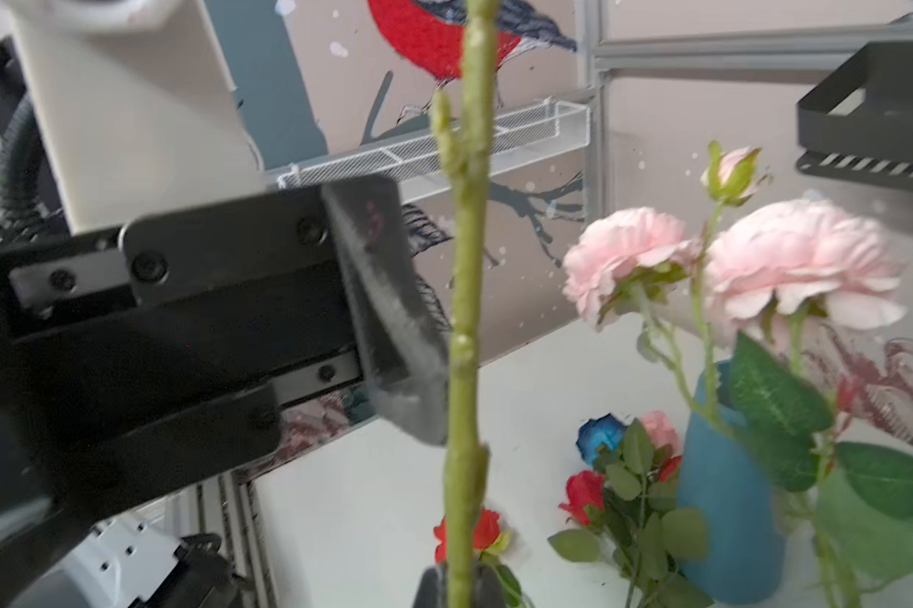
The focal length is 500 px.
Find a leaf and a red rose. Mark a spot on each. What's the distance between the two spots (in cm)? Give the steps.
Leaf: at (776, 400), depth ≈ 20.3 cm
Red rose: at (588, 484), depth ≈ 56.7 cm
Gap in the image plane ≈ 15.5 cm
Depth gap = 56.7 - 20.3 = 36.4 cm
Straight-line distance = √(gap in the image plane² + depth gap²) = √(15.5² + 36.4²) = 39.6 cm
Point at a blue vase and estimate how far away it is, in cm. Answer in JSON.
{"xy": [726, 487], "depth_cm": 41.8}
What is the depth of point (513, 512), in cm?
60.5
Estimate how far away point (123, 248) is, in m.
0.11
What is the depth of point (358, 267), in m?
0.12
